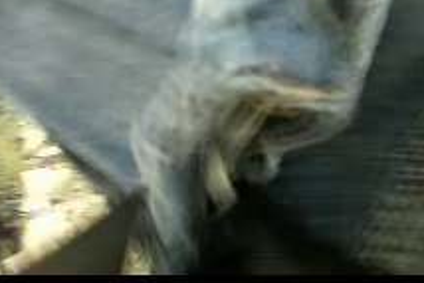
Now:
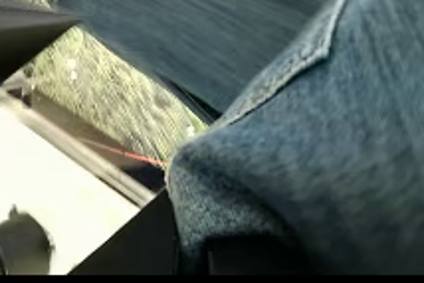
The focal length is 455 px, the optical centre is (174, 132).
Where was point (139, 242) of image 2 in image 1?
on the gripper
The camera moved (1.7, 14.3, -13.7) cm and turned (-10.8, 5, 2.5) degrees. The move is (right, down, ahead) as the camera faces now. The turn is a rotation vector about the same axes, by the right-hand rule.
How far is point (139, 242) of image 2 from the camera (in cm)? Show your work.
In image 1: it moves with the camera, so can't triangulate
Estimated depth ≈ 11.4 cm
